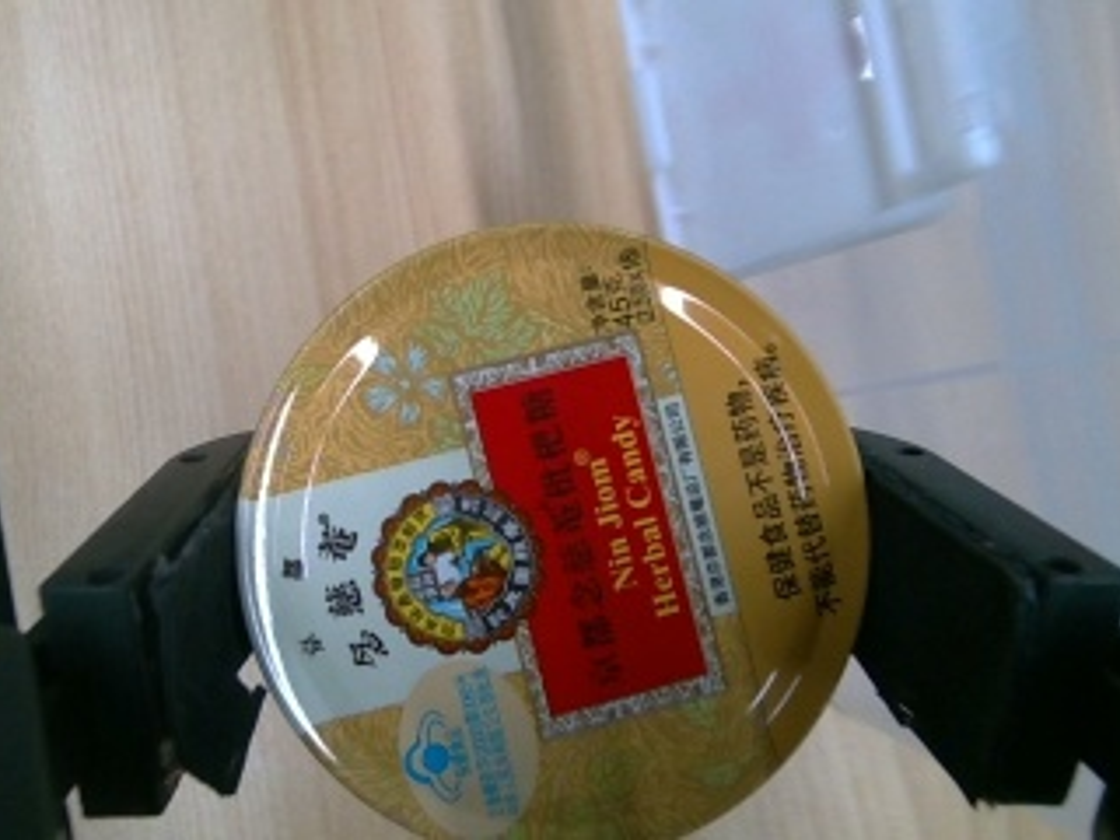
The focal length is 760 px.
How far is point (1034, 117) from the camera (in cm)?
22.3
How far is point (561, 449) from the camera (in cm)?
7.7
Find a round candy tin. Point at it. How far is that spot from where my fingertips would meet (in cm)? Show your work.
Where the fingertips would meet: at (538, 464), depth: about 11.2 cm
Round candy tin: at (554, 516), depth: about 7.7 cm
Forward = object depth - fingertip depth = 7.7 - 11.2 = -3.5 cm
Right of the fingertips: about -0.1 cm
Down from the fingertips: about 0.3 cm
Distance = sqrt(forward^2 + right^2 + down^2) = sqrt((-3.5)^2 + (-0.1)^2 + 0.3^2) = 3.5 cm
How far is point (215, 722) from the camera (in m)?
0.075
